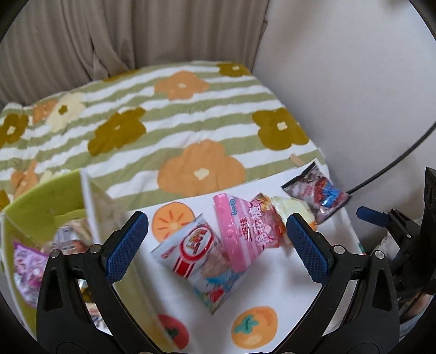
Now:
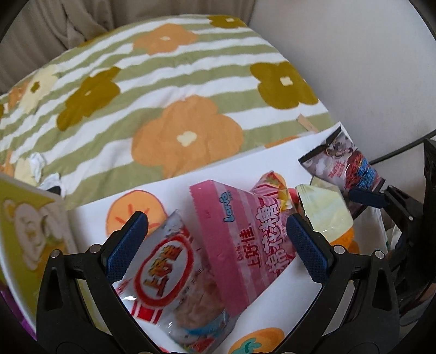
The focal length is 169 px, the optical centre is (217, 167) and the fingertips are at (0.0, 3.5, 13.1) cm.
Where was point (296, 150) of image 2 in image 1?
[281, 180]
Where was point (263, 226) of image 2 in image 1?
[253, 217]
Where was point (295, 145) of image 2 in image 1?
[280, 176]
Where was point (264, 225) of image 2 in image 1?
[253, 217]
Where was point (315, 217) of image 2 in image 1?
[283, 214]
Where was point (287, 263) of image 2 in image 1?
[268, 242]
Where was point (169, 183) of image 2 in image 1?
[196, 199]
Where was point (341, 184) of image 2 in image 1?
[310, 200]
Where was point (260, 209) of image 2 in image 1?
[250, 208]
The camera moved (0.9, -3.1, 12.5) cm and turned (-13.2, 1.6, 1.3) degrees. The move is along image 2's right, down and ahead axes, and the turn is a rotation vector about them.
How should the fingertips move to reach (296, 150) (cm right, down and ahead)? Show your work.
In image 1: (281, 180)
Lens distortion: too large to triangulate
Estimated depth ≈ 23.1 cm
Right of the camera ≈ 11.8 cm
Down from the camera ≈ -2.6 cm
From the fingertips = (right, down, depth) - fingertips = (11.8, -2.6, 23.1) - (0.0, 3.5, 13.1) = (11.8, -6.1, 10.0) cm
Between the fingers? no
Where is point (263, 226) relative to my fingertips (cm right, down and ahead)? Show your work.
In image 1: (253, 217)
Lens distortion: small
Corrected for the turn = (253, 217) rotated by (13.2, -1.6, -1.3) degrees = (247, 176)
Disparity in y = 176 - 226 = -50 px
Pixels from centre = 176 - 167 = 9 px
Depth = (focal length · move down - pixels from centre · move ahead) / disparity = (169 · (-3.1) - 9 · 12.5) / (-50) = (-523.9 - 112.5) / (-50) = -636.4 / (-50) = 12.7 cm
Right of the camera ≈ 3.8 cm
Down from the camera ≈ 4.8 cm
From the fingertips = (right, down, depth) - fingertips = (3.8, 4.8, 12.7) - (0.0, 3.5, 13.1) = (3.8, 1.3, -0.4) cm
Between the fingers? maybe
